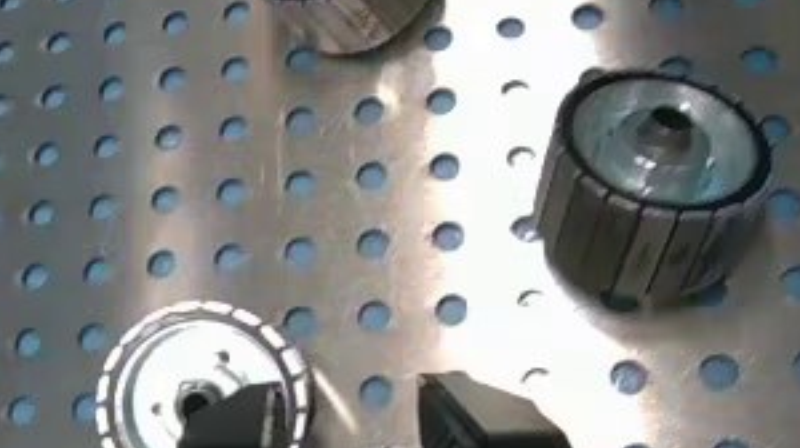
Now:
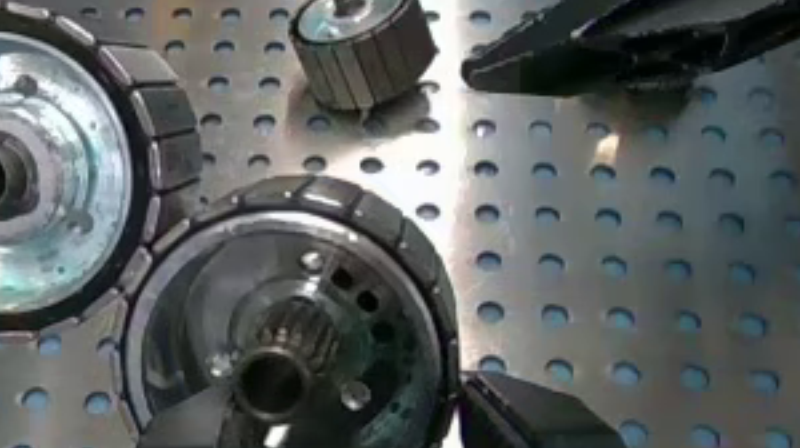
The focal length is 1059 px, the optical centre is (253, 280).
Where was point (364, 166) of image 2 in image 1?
out of view
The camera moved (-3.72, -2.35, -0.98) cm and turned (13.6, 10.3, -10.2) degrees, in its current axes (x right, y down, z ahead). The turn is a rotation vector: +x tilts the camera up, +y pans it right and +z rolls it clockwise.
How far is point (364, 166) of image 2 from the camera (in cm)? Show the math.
In image 1: out of view, so can't triangulate
Estimated depth ≈ 27.9 cm
